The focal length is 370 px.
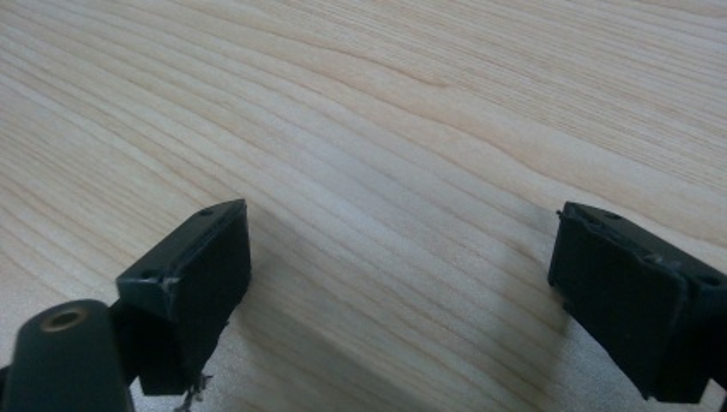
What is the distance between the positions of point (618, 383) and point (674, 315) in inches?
2.04

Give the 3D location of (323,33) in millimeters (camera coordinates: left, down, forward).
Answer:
(21, -92, 199)

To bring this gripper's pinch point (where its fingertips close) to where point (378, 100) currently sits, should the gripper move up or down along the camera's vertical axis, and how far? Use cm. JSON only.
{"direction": "up", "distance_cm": 5.6}

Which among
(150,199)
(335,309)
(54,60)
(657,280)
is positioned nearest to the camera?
(657,280)

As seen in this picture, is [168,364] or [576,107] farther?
[576,107]

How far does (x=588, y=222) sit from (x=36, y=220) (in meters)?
0.221

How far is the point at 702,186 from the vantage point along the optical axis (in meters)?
0.150

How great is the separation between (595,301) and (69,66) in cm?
26.8

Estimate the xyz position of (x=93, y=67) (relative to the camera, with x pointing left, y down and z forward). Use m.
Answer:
(0.148, -0.076, 0.203)

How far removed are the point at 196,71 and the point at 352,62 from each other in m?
0.082

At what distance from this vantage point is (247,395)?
0.371ft

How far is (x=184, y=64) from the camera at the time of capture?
19.6cm

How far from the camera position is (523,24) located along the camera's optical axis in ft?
0.622

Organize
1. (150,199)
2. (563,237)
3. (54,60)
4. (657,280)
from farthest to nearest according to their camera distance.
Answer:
1. (54,60)
2. (150,199)
3. (563,237)
4. (657,280)

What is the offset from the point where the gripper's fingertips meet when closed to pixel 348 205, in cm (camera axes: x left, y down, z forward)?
(1.5, -0.7, 4.6)

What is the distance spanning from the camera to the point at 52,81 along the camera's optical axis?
202mm

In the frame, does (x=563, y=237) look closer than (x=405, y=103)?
Yes

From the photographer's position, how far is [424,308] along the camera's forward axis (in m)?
0.142

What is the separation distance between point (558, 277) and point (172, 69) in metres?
0.202

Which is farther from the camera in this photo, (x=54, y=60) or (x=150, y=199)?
(x=54, y=60)

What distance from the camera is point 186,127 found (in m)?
0.179

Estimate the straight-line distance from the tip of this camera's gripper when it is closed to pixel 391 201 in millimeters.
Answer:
46

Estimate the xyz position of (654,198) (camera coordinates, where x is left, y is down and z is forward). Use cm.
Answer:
(-11.8, -0.3, 15.0)

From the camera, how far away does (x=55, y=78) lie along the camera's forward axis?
7.99 inches

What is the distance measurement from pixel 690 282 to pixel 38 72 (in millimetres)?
290

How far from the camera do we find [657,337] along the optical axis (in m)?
0.072

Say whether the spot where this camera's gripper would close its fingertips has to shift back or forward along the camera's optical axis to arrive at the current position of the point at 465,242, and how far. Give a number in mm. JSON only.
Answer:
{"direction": "forward", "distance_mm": 37}
